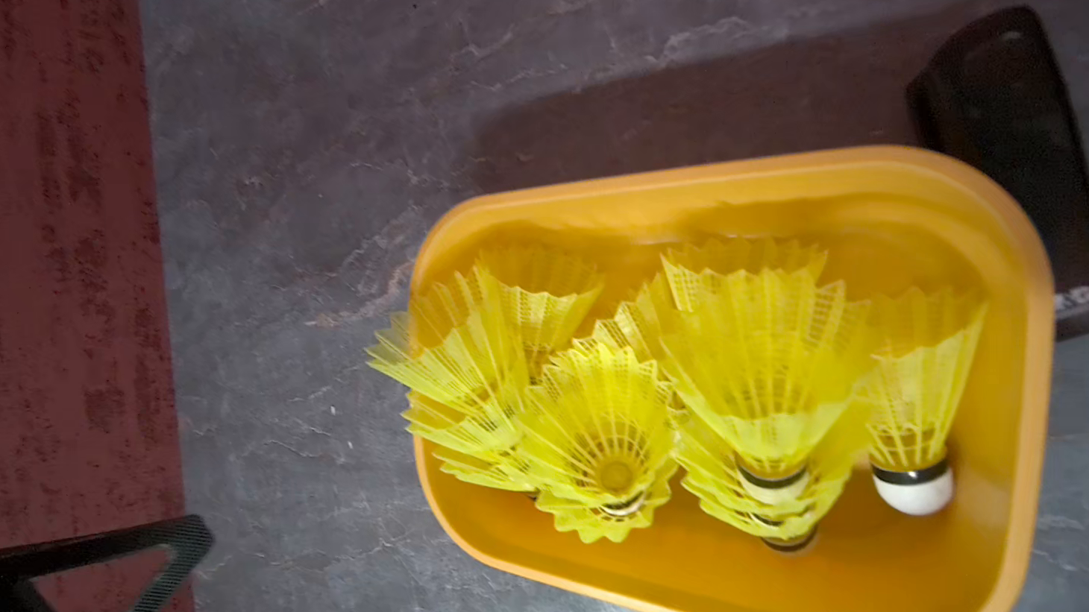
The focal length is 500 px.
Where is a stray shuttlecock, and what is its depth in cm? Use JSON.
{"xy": [599, 428], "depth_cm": 21.9}
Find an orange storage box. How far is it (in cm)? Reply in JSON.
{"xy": [912, 221], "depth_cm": 17.7}
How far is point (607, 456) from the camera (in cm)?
21.2
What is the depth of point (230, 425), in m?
0.459
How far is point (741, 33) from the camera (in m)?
0.227
